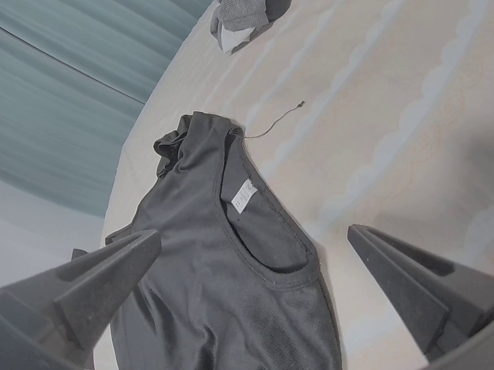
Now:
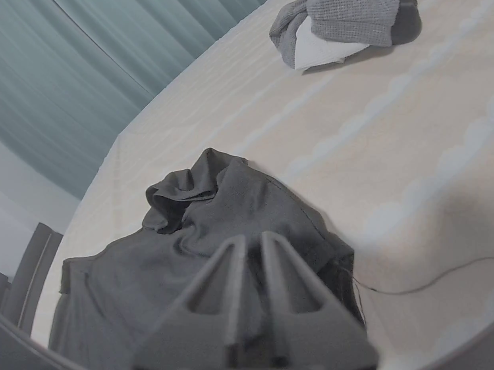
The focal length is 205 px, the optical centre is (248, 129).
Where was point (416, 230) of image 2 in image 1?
[264, 110]
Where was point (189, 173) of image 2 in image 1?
[175, 131]
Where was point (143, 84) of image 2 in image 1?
[132, 95]
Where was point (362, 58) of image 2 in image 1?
[258, 34]
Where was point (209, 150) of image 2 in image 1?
[184, 116]
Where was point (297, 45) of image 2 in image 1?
[221, 38]
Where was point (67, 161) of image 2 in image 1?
[82, 186]
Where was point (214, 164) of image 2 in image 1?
[187, 120]
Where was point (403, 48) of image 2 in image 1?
[277, 21]
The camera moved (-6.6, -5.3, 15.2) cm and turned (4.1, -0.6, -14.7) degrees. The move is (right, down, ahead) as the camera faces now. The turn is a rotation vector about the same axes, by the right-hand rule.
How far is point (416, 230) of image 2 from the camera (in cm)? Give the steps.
In image 1: (264, 110)
Lens distortion: too large to triangulate
Estimated depth ≈ 8.4 cm
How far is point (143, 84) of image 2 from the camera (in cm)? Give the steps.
In image 1: (132, 95)
Lens distortion: too large to triangulate
Estimated depth ≈ 136.4 cm
